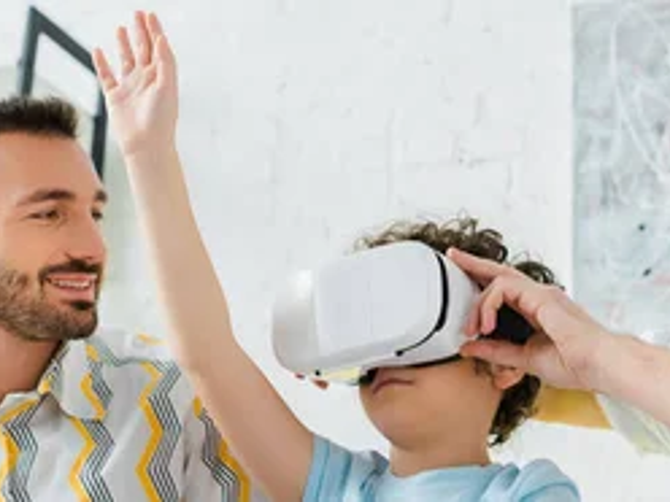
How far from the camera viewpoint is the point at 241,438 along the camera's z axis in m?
1.37

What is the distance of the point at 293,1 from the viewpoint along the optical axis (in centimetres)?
257

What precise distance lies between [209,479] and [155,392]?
0.12m

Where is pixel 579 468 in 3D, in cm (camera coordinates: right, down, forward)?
(35, 32, 209)

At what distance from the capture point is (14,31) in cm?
283

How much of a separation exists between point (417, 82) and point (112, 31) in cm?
64

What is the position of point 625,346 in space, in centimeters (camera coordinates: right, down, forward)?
(23, 8, 114)

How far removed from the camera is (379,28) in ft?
8.13

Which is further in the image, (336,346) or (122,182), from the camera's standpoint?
(122,182)

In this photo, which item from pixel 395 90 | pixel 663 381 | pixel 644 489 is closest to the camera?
pixel 663 381

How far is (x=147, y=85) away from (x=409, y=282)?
0.99ft

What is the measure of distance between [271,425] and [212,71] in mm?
1297

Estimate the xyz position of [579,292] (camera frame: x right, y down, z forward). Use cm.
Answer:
(36, 6, 213)

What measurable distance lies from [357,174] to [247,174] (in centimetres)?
21

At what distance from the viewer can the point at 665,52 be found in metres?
2.24

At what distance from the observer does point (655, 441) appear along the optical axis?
149 cm

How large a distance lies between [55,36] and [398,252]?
4.54 ft

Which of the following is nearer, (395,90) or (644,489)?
(644,489)

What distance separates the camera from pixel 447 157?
2.33 metres

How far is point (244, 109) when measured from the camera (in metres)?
2.53

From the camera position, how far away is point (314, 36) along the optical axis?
99.4 inches

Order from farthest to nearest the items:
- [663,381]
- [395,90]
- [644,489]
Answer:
[395,90], [644,489], [663,381]
